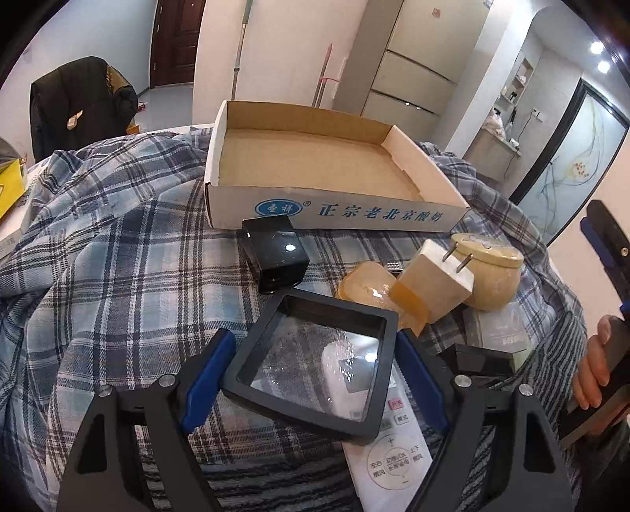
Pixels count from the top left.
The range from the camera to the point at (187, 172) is 19.4 centimeters.
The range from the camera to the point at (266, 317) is 12.0 centimeters.
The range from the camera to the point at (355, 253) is 19.2 centimeters.
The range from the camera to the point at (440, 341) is 16.1 centimeters.
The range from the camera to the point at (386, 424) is 9.4 centimeters.
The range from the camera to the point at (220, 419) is 9.8 centimeters.
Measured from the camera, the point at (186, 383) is 6.7 centimeters away.
